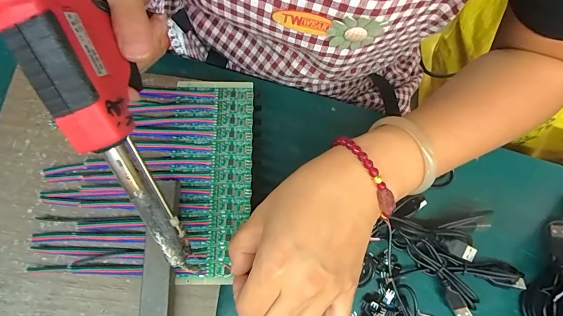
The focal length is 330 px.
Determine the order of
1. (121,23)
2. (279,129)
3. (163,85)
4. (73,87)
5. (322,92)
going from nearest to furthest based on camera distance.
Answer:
(73,87)
(121,23)
(163,85)
(279,129)
(322,92)

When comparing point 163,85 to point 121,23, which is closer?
point 121,23

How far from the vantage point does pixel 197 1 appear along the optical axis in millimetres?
257

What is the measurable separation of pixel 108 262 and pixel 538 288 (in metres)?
0.355

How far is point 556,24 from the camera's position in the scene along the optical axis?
0.772 ft

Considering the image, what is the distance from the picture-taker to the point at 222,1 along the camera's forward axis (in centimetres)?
23.6

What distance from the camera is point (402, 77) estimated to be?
0.431m

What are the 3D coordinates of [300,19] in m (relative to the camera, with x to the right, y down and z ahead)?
(0.013, -0.094, 0.225)

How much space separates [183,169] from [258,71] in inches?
4.84

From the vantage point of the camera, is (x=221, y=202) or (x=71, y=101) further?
(x=221, y=202)

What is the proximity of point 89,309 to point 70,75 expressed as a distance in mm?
178

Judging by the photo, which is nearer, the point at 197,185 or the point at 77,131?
the point at 77,131

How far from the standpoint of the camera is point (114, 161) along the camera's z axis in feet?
0.604

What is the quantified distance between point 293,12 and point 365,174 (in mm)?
116

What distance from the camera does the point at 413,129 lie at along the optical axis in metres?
0.232

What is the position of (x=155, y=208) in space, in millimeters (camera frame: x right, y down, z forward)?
(-75, 30, 200)

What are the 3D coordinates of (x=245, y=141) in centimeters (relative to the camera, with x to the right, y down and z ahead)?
(-3.0, -1.4, 27.9)

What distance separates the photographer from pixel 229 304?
0.278 meters

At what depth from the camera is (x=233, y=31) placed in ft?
1.038

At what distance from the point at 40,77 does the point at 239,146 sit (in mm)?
147

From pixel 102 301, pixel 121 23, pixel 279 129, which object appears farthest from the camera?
pixel 279 129

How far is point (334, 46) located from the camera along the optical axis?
0.791ft

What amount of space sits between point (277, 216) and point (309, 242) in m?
0.026
